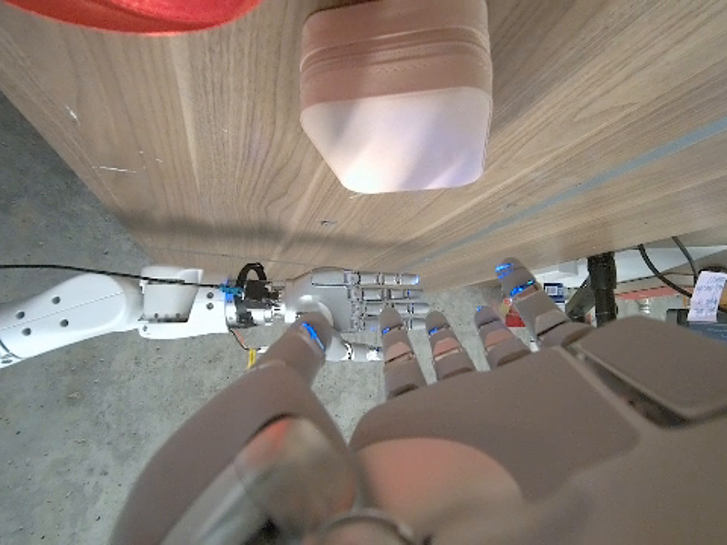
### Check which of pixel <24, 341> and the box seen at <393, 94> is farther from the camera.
pixel <24, 341>

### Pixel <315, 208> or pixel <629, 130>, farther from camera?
pixel <315, 208>

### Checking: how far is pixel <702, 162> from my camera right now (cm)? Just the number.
27.7

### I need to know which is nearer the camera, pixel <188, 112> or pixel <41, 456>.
pixel <188, 112>

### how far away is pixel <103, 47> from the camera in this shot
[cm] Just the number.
21.0

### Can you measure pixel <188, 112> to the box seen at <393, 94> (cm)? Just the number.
17.6

